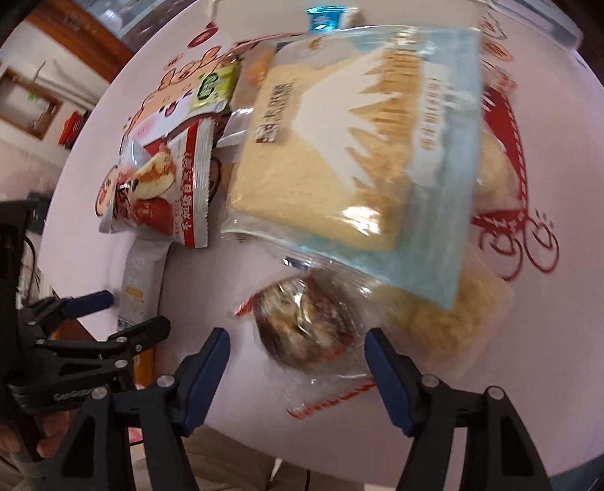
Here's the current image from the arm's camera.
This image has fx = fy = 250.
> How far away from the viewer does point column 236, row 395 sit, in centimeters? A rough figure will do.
14
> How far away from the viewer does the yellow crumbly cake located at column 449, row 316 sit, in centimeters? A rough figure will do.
9
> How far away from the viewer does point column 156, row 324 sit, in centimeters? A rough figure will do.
14
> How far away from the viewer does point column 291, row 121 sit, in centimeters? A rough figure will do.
11
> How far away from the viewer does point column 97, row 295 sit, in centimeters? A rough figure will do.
17
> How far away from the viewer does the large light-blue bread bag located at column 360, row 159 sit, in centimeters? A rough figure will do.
9
